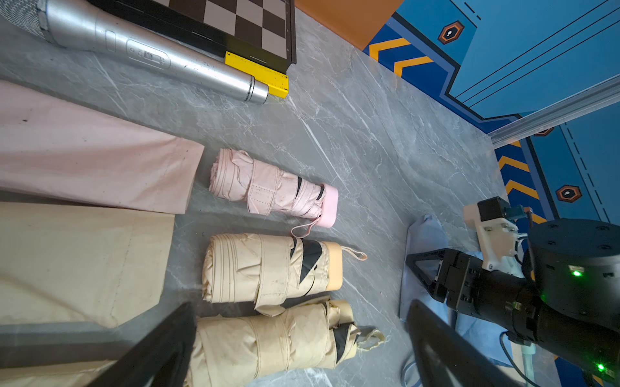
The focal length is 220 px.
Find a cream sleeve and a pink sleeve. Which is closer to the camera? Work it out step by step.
Cream sleeve: pixel (77, 262), depth ≈ 15.6 cm
Pink sleeve: pixel (100, 157), depth ≈ 18.8 cm
Depths: 15.6 < 18.8
Answer: cream sleeve
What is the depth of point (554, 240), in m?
0.19
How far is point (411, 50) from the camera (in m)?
0.51
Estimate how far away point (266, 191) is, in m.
0.23
